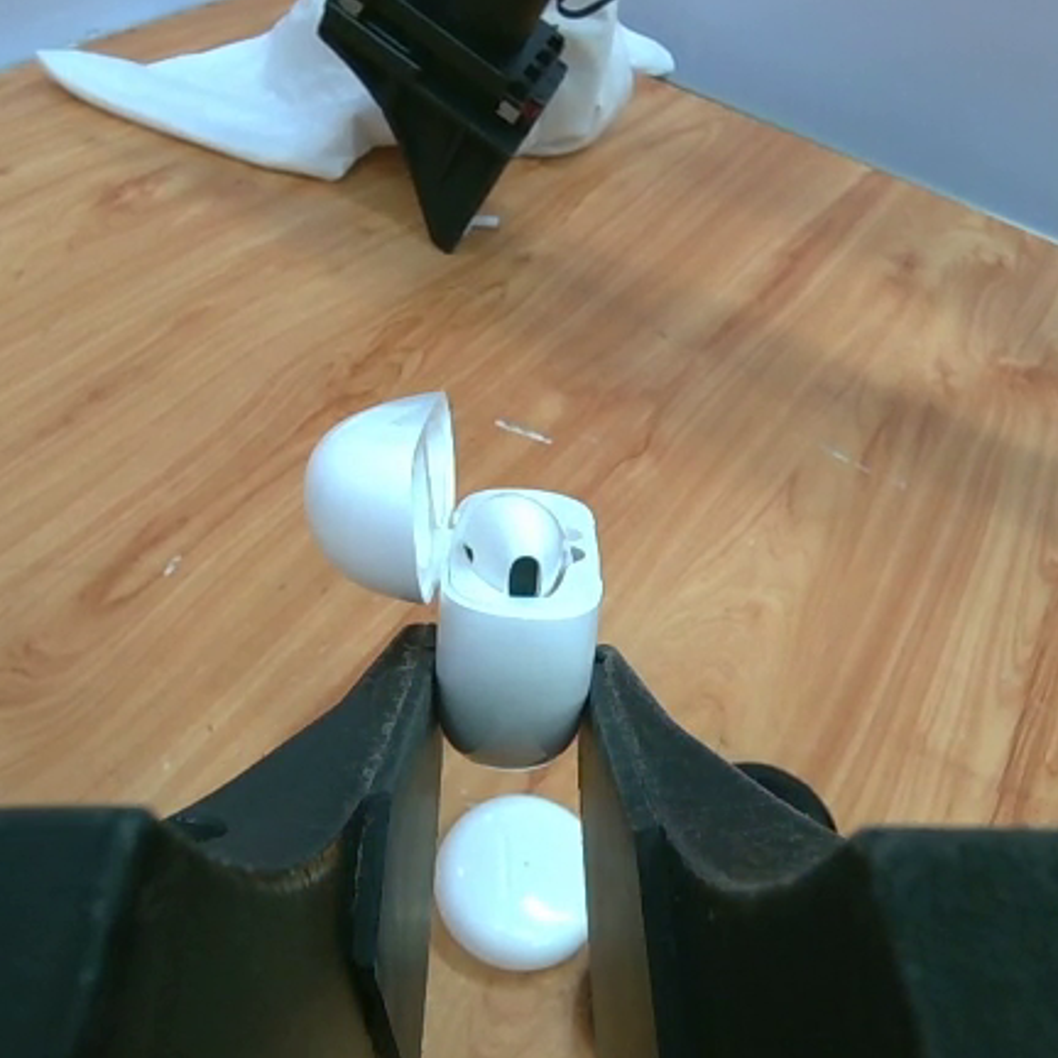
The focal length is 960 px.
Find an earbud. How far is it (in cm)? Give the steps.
Position in the image: (513, 542)
Endpoints: (463, 519), (564, 569)
Size in pixels = √((564 - 463)² + (569 - 519)²) = 113 px
Physical size ≈ 1.4 cm
Depth = focal length × physical size / size in pixels = 960 × 1.4 / 113 = 11.9 cm
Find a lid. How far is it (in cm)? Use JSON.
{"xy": [383, 468], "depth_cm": 11.7}
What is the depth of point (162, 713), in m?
0.305
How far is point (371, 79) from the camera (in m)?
0.428
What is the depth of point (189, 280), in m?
0.455
